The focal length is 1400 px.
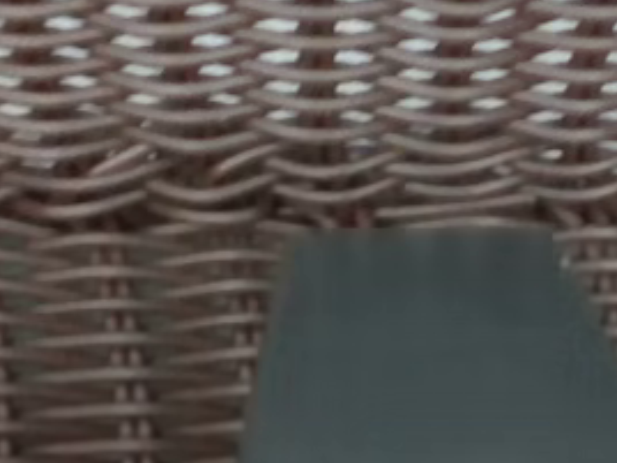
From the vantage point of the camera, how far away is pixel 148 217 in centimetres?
25.2

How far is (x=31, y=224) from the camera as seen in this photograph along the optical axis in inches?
9.88

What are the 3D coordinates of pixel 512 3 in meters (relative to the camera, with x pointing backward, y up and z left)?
(-0.225, 0.036, -0.033)

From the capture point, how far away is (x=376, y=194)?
9.95 inches

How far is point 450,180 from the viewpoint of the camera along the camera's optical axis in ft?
0.83

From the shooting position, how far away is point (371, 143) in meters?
0.25

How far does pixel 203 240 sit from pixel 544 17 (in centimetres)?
7.1

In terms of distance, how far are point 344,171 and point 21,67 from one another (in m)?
0.06

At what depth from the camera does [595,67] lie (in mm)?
238

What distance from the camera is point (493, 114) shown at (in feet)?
0.81

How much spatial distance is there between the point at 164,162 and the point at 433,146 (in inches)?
1.88

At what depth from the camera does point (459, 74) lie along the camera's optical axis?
239 millimetres

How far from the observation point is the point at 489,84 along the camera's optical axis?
241 mm

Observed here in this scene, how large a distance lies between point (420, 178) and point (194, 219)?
0.04 m

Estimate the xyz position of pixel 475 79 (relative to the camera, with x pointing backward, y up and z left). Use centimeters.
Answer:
(-24.1, 2.6, -2.9)

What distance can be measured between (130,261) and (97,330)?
0.01 m

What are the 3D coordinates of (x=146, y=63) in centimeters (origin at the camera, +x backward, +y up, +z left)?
(-23.4, 2.7, 2.6)
